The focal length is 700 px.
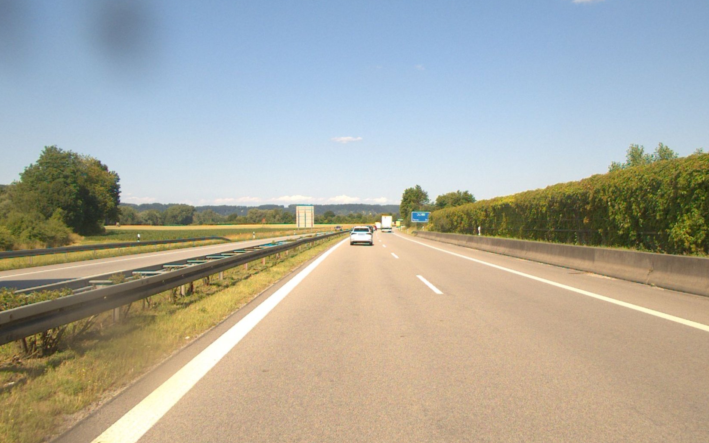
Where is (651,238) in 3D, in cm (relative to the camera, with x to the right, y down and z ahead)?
(1041, 56, 2403)

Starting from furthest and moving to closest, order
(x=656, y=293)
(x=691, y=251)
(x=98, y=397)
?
(x=691, y=251), (x=656, y=293), (x=98, y=397)

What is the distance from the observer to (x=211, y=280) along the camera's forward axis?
1669cm

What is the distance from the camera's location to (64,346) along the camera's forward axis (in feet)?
26.9

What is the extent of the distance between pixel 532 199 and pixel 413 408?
3518 centimetres

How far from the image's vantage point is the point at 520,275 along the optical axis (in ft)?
72.4

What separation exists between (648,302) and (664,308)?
1132 mm

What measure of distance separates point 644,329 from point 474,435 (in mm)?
6505

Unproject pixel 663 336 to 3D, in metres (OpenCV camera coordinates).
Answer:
(4.49, 1.59, 9.99)

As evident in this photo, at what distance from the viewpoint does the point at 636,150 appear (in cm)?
3683

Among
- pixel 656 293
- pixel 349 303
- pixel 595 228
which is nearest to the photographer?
pixel 349 303

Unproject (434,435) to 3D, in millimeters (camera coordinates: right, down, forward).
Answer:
(614, 1556, 5302)

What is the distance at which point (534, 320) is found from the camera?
11.7 meters

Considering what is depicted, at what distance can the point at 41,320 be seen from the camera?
7.03 m

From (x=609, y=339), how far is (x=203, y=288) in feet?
32.6

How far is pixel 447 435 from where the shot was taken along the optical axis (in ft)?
17.3

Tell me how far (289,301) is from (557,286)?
765cm

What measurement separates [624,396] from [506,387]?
1.12m

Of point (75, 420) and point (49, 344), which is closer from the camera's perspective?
point (75, 420)

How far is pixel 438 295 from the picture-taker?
15.6 m

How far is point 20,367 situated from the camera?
7425mm

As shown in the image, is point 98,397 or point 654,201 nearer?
point 98,397
